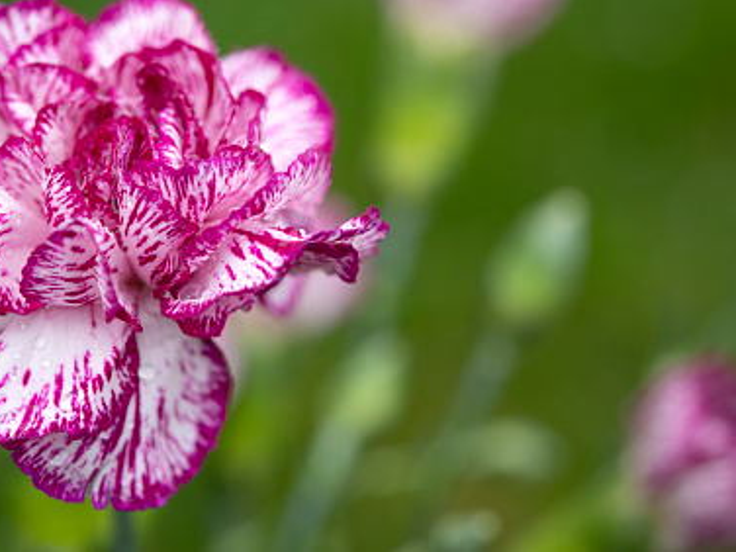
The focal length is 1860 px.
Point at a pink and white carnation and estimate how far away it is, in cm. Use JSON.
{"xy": [92, 237], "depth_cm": 16.5}
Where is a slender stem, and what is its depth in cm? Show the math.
Position in the image: (457, 423)
Opposite edges: (406, 541), (506, 329)
Apparent span = sqrt((506 - 406)^2 + (541 - 329)^2) = 234 px
Actual span ≈ 3.1 cm
Depth = focal length * actual span / apparent span = 1860 * 3.1 / 234 = 24.6 cm
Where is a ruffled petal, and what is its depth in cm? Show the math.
Position in the image: (141, 429)
Opposite edges: (55, 498), (224, 361)
Apparent span = sqrt((224 - 55)^2 + (498 - 361)^2) = 218 px
Actual span ≈ 2.0 cm
Depth = focal length * actual span / apparent span = 1860 * 2.0 / 218 = 17.1 cm
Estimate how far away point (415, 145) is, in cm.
25.9
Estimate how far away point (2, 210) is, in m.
0.168
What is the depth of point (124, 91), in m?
0.178
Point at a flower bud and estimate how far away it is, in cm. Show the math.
Position in the image: (539, 259)
Opposite edges: (506, 322), (576, 190)
Apparent span = sqrt((576 - 506)^2 + (322 - 190)^2) = 149 px
Actual span ≈ 1.9 cm
Depth = focal length * actual span / apparent span = 1860 * 1.9 / 149 = 23.7 cm
